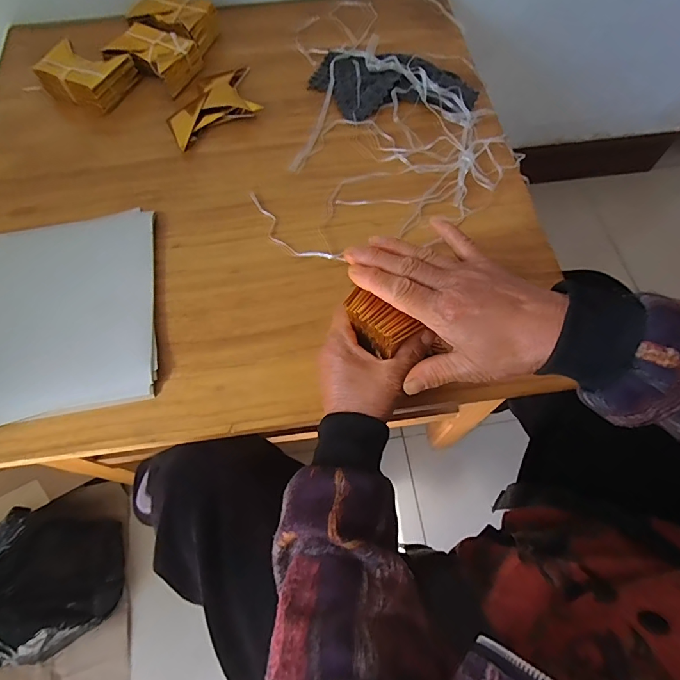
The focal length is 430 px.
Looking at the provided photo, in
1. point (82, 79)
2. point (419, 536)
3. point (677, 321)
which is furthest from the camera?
point (419, 536)

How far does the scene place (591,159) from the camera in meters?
1.057

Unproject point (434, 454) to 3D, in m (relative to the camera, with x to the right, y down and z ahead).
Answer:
(0.182, 0.220, 0.824)

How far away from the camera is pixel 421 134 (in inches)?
20.96

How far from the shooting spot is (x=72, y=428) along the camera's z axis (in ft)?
1.289

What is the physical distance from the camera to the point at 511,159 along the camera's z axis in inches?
20.06

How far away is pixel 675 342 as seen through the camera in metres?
0.251

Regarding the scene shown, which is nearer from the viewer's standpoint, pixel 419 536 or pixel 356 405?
pixel 356 405

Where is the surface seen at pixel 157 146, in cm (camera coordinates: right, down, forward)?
(-22.9, -24.4, 53.9)

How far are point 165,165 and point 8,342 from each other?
0.265 metres

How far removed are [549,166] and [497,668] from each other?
3.794ft

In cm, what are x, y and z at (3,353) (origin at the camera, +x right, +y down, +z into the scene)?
(-32.1, 1.3, 40.9)

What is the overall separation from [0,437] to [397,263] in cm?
38.9

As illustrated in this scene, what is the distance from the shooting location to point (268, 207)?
1.613 feet

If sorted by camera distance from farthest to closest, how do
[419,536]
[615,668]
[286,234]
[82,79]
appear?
[419,536]
[82,79]
[286,234]
[615,668]

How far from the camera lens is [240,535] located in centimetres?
36.6

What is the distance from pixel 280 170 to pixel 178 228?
5.44 inches

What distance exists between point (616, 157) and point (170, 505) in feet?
4.043

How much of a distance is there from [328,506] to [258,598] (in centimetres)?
13.3

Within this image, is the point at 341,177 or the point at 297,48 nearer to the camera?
the point at 341,177

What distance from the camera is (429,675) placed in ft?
0.864

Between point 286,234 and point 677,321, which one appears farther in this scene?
point 286,234

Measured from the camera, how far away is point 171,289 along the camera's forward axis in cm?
45.2
